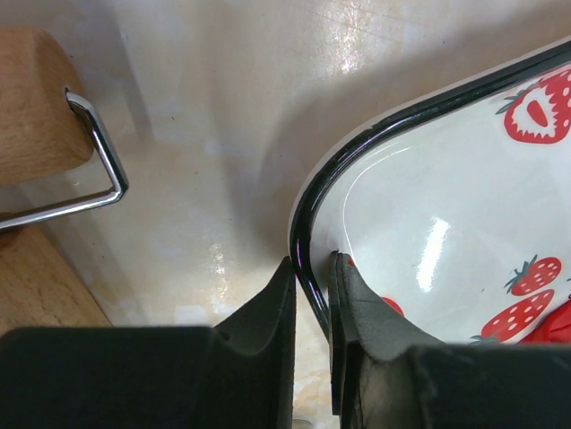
(1) From where the camera sits, is the rolling pin located at (9, 135) farther or closer than the white strawberry-printed tray located at (503, 202)?
Solution: Closer
(2) Looking at this photo, which direction (right or left) should the gripper shift to avoid the rolling pin located at (9, 135)?
Solution: Right
(3) Which side of the white strawberry-printed tray located at (503, 202) are the gripper jaws on in the image, right or left?
Solution: Left
